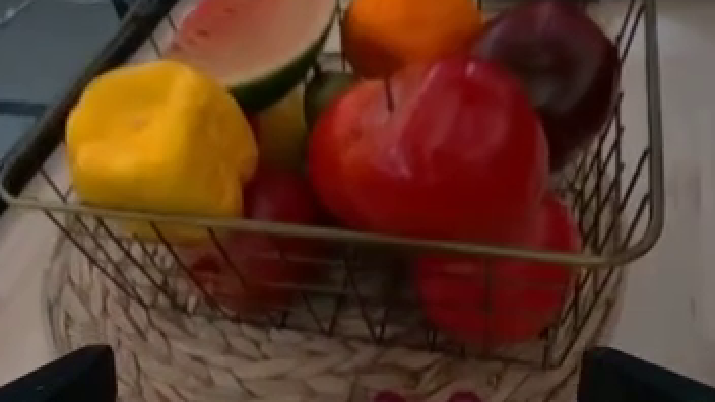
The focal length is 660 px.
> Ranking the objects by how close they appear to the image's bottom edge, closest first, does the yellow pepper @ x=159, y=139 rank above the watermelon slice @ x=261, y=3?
yes
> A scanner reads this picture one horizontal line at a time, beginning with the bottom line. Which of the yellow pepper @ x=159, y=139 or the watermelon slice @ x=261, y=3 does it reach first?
the yellow pepper
